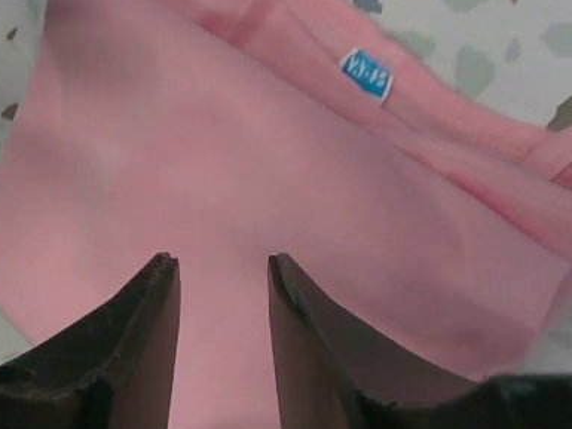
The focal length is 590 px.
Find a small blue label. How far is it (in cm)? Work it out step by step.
Position in the image: (369, 74)
Edges: (346, 58), (389, 89)
Size in the image = sqrt((389 - 346)^2 + (89 - 58)^2) = 53 px
Real size ≈ 2.2 cm
Depth = focal length * real size / size in the image = 590 * 2.2 / 53 = 24.5 cm
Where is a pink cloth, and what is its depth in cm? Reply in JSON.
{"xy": [193, 125], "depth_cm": 22.7}
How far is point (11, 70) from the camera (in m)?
0.348
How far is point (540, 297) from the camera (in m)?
0.166
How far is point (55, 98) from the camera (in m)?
0.271
